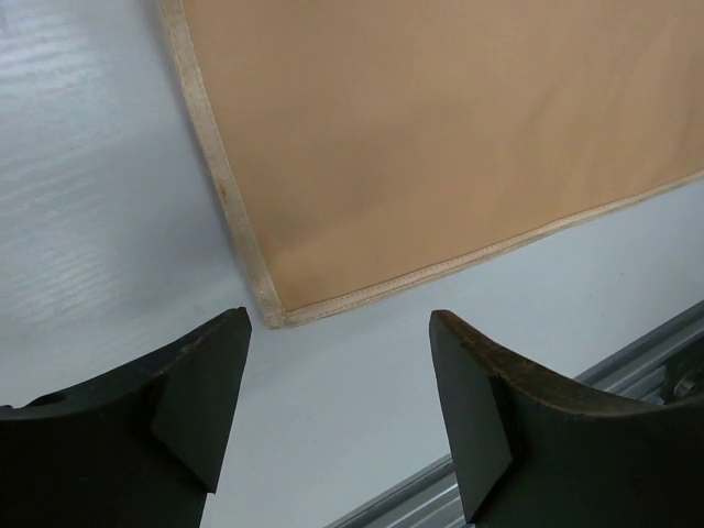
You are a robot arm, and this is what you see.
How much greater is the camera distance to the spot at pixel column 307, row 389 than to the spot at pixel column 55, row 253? The camera's distance to the spot at pixel column 307, row 389 is greater than its distance to the spot at pixel column 55, row 253 by 73 mm.
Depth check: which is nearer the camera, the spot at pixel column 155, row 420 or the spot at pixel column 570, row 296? Of the spot at pixel column 155, row 420 and the spot at pixel column 570, row 296, the one in front from the camera's view is the spot at pixel column 155, row 420.
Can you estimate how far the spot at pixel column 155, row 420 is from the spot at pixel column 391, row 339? The straight-line distance between the spot at pixel column 391, row 339 and the spot at pixel column 155, row 420 is 163 mm.
